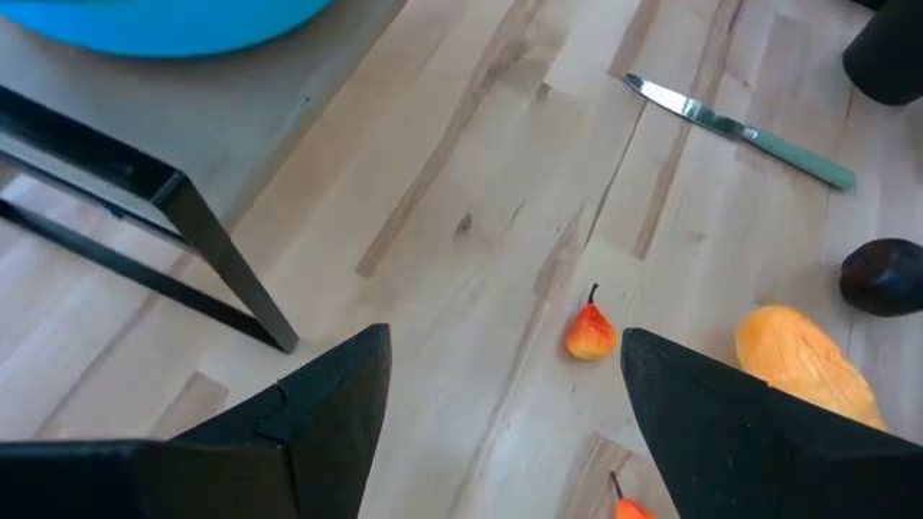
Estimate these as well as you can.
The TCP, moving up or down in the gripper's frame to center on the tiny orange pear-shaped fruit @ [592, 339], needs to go 3.4 in down.
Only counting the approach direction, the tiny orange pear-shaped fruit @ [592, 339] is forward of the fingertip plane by 6.2 in.
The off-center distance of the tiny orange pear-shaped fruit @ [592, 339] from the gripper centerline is 2.6 in to the right.
